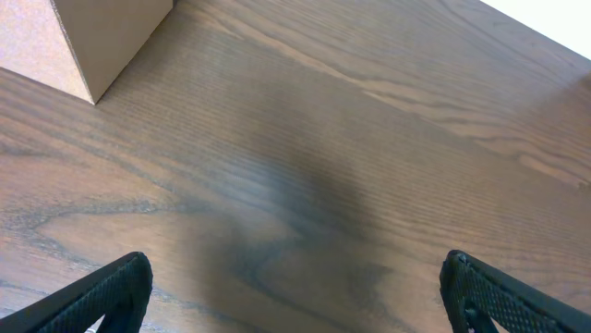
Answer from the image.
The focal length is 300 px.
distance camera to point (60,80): 21.1 cm
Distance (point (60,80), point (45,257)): 12.1 cm
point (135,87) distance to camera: 24.7 cm
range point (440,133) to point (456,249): 13.4 cm
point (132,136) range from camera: 22.9 cm
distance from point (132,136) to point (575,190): 52.1 cm
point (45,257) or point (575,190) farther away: point (575,190)
